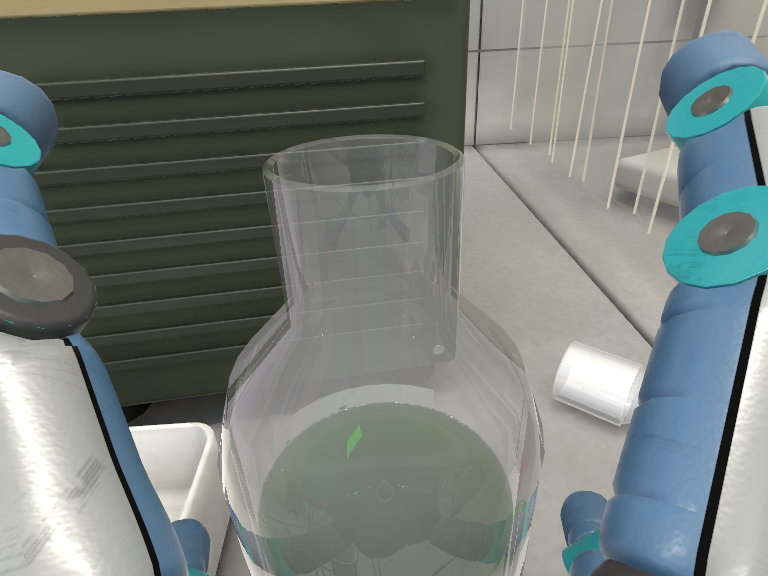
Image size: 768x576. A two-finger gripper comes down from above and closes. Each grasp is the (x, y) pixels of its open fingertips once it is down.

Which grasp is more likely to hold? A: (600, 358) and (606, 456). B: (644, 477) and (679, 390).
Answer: A

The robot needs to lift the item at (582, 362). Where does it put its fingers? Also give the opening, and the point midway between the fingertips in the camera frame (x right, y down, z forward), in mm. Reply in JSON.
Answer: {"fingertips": [[527, 383], [658, 433]], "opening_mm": 69, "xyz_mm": [113, 65, 263]}

